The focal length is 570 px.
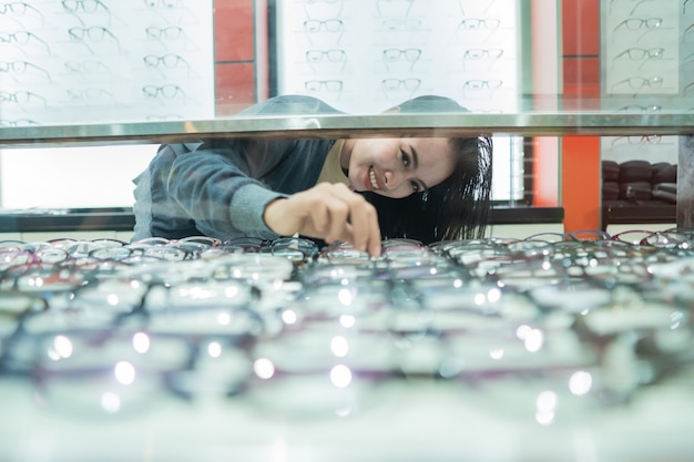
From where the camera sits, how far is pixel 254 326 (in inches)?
19.2

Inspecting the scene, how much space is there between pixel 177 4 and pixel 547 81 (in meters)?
0.76

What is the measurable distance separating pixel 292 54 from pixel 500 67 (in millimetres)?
429

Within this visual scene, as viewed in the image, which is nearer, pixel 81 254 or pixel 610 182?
pixel 81 254

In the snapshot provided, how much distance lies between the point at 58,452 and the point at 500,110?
91 centimetres

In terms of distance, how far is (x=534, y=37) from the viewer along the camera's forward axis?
3.72 ft

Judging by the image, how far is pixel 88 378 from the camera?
40 centimetres

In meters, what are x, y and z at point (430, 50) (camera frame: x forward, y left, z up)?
(1.20, -0.18, 0.38)

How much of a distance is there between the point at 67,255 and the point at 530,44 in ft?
3.06

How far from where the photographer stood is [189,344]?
0.45 metres

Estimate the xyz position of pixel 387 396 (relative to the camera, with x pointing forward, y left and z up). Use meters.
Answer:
(0.39, -0.03, -0.11)

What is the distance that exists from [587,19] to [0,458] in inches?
46.8

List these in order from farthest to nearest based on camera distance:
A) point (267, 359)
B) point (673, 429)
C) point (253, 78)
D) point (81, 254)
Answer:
point (253, 78), point (81, 254), point (267, 359), point (673, 429)

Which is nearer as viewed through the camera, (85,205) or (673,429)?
(673,429)

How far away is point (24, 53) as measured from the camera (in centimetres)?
114

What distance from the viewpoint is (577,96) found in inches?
42.3

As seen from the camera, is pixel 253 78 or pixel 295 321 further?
pixel 253 78

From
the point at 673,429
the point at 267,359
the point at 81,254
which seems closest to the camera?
the point at 673,429

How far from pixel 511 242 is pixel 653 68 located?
1.62 feet

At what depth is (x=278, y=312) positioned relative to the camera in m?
0.53

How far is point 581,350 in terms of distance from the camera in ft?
1.43

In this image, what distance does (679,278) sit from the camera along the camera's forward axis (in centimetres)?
63

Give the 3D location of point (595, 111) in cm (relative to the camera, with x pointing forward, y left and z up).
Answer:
(101, -45, 21)
